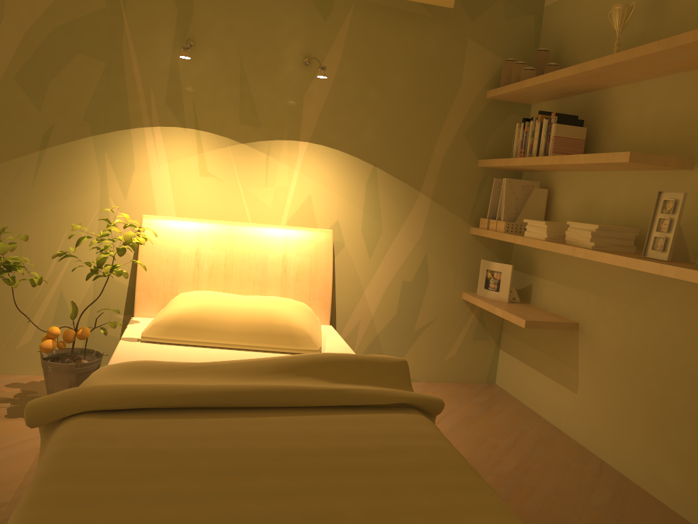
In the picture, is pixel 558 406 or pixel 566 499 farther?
pixel 558 406

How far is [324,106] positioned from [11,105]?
1.58 m

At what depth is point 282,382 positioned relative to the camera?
7.07 ft

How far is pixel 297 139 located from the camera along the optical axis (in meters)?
3.34

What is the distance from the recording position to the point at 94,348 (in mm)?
3239

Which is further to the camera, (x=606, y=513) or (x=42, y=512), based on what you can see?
(x=606, y=513)

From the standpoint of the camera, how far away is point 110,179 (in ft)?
10.3

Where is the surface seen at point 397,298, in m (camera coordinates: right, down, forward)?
(0.29, 0.22, 3.60)

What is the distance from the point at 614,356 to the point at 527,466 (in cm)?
64

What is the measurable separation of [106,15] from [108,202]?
94 cm

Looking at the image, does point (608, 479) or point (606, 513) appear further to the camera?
point (608, 479)

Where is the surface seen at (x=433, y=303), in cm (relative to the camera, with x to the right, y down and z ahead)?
(51, 25, 366)

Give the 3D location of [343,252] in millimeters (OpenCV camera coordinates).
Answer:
(-29, -57, 3485)

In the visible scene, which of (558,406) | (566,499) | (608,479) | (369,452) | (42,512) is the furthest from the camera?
(558,406)

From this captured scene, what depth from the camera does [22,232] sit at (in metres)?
3.08

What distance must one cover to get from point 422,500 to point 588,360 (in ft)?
6.02

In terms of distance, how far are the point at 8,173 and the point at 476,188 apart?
8.34ft

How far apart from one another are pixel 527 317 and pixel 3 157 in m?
2.75

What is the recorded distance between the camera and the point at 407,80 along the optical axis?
344 cm

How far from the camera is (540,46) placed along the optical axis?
357 cm

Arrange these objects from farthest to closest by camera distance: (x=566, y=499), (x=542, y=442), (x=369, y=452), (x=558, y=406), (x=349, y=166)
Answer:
(x=349, y=166) > (x=558, y=406) > (x=542, y=442) > (x=566, y=499) > (x=369, y=452)

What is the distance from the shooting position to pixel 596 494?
2458 millimetres

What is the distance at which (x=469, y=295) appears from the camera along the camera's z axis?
142 inches
